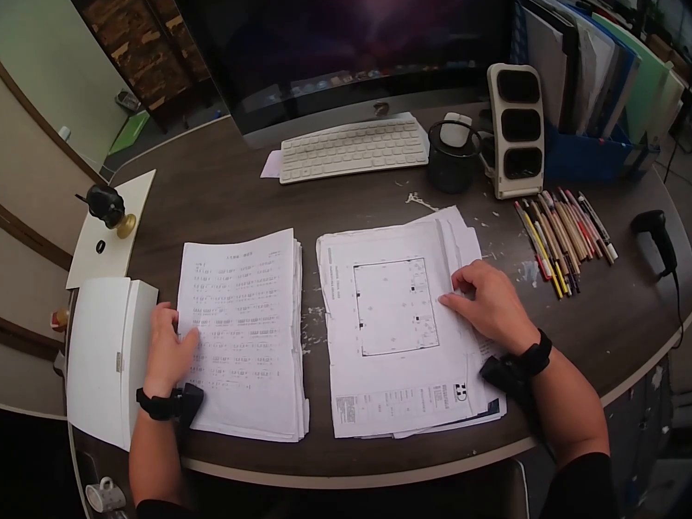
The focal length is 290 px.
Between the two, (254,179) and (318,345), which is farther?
(254,179)

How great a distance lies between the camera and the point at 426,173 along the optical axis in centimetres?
48.7

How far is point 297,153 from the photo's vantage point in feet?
1.75

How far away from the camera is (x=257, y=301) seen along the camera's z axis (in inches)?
15.71

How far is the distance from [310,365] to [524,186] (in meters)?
0.46

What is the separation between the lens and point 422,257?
414 millimetres

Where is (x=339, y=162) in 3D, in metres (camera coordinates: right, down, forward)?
(-0.011, -0.179, 0.509)

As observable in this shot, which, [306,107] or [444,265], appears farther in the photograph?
[306,107]

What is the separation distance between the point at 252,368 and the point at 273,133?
0.39 m

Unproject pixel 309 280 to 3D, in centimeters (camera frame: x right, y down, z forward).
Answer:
(-5.5, 3.3, 43.4)

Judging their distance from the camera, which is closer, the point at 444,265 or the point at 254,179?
the point at 444,265

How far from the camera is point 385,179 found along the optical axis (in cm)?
49.3

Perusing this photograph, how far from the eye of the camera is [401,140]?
502mm

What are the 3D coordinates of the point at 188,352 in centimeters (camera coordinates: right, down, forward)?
(-22.4, 13.7, 34.9)

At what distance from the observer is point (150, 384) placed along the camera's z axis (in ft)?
0.93

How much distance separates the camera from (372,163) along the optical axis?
0.50m

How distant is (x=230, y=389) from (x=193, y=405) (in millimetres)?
67

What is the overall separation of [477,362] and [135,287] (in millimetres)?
564

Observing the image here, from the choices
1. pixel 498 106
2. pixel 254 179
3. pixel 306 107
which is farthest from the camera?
pixel 306 107

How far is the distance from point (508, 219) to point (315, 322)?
36.4 centimetres

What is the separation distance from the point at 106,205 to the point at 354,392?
0.58 metres

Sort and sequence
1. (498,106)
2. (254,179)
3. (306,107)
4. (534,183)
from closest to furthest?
(498,106)
(534,183)
(254,179)
(306,107)

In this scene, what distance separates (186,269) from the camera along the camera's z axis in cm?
42.5
